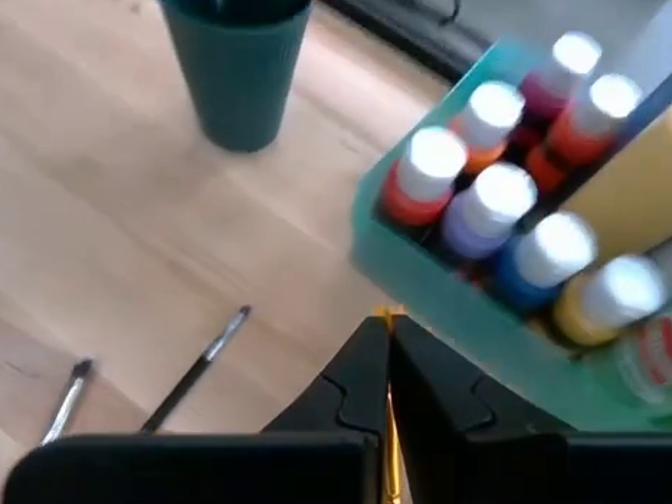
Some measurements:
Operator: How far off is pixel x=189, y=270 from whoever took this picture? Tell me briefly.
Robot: The z-distance from the camera to pixel x=189, y=270 is 0.273 meters.
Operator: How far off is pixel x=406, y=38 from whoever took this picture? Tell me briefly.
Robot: The z-distance from the camera to pixel x=406, y=38 is 0.375 meters.
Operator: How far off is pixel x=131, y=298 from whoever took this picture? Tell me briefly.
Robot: The z-distance from the camera to pixel x=131, y=298 is 0.260 meters.
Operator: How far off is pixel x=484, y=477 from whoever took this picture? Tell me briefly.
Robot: The z-distance from the camera to pixel x=484, y=477 is 0.050 meters.
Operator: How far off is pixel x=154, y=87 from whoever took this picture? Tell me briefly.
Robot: The z-distance from the camera to pixel x=154, y=87 is 0.328 meters.
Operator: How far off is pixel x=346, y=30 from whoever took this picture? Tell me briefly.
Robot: The z-distance from the camera to pixel x=346, y=30 is 0.388 meters.
